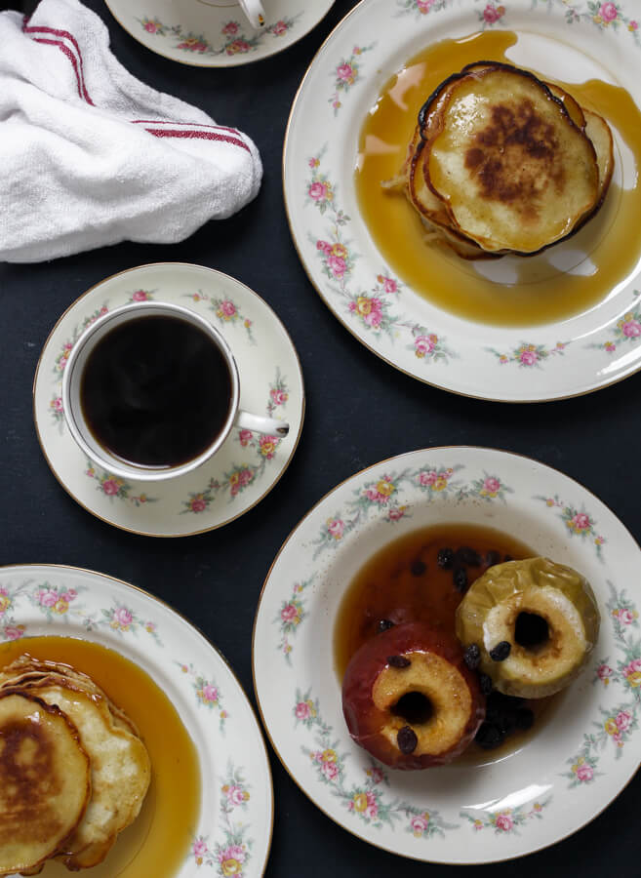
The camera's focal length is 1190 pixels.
the depth at the spot at column 6, row 350?
Answer:
Along the camera's viewing axis, the spot at column 6, row 350 is 67.6 centimeters out.
What's the spatial distance between the saucer at column 240, row 448 and the coffee cup at column 154, row 391?
Answer:
Taking depth into account, the saucer at column 240, row 448 and the coffee cup at column 154, row 391 are 6.0 centimeters apart.
Depth to the baked apple at column 411, row 697, please.
Answer:
The baked apple at column 411, row 697 lies at roughly 64.3 centimeters from the camera.
Let me know the depth of the coffee cup at column 154, row 391.
Answer:
Relative to the camera, the coffee cup at column 154, row 391 sits at a depth of 61.7 centimeters.
Along the viewing direction, how far away is the white teacup at column 103, row 452?
Answer:
The camera depth at the white teacup at column 103, row 452 is 61.7 centimeters.
